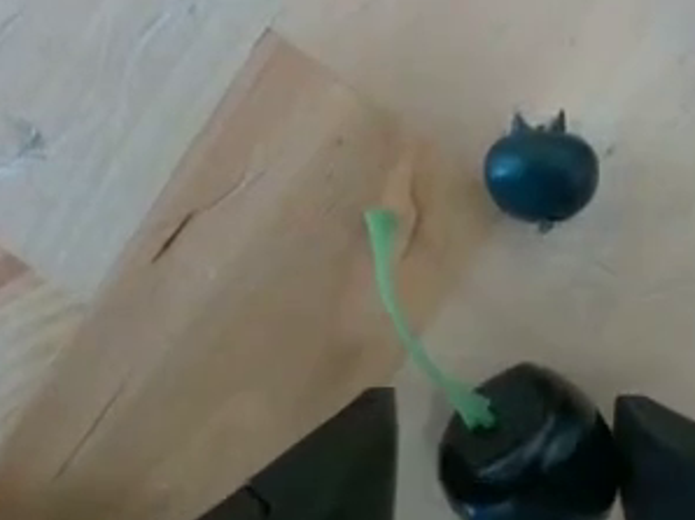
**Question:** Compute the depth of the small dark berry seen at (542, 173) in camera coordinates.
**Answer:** 9.8 cm

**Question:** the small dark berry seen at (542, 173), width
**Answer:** 1.4 cm

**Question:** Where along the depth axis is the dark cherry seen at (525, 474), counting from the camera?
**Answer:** 9.3 cm

